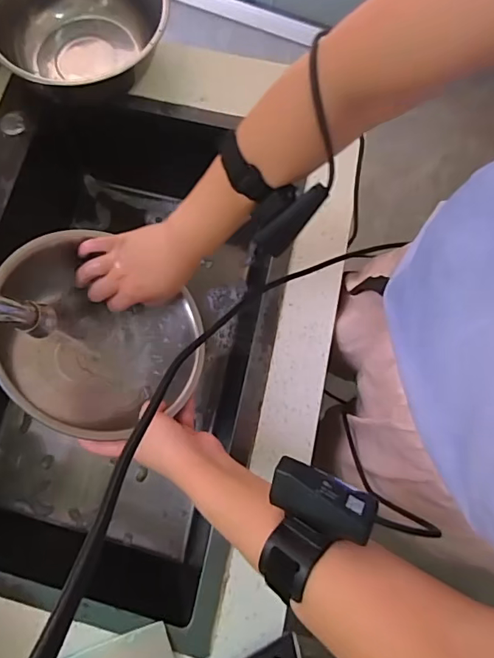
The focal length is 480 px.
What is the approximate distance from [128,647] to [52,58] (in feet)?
2.515

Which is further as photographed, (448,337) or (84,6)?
(84,6)

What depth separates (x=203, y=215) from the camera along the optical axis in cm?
44.4

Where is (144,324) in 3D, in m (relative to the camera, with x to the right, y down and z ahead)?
(-0.128, -0.007, 0.570)

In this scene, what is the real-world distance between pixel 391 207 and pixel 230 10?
821mm

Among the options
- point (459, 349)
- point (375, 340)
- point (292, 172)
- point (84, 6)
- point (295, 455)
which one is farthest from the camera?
point (84, 6)

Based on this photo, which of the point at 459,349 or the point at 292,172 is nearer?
the point at 459,349

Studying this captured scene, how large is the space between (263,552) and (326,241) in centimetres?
39.7

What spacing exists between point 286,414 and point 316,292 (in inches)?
6.09

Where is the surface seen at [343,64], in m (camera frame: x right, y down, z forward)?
(0.061, -0.176, 0.319)

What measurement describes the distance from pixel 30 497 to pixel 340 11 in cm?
159.1

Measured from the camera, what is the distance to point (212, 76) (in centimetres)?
66.8

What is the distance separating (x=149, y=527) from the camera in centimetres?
72.5

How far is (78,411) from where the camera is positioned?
20.50 inches

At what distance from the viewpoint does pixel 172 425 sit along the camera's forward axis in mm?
429

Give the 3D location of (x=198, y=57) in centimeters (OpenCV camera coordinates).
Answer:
(-7.3, -39.6, 67.1)

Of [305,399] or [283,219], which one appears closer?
[283,219]

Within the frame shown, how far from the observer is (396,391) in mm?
430

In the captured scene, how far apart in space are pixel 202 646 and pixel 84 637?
0.123 meters

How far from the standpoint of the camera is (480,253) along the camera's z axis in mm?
294

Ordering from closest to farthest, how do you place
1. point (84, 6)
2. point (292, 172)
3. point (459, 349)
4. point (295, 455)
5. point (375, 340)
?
point (459, 349)
point (292, 172)
point (375, 340)
point (295, 455)
point (84, 6)

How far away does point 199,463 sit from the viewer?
1.314 feet

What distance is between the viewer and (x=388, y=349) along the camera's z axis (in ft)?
1.458
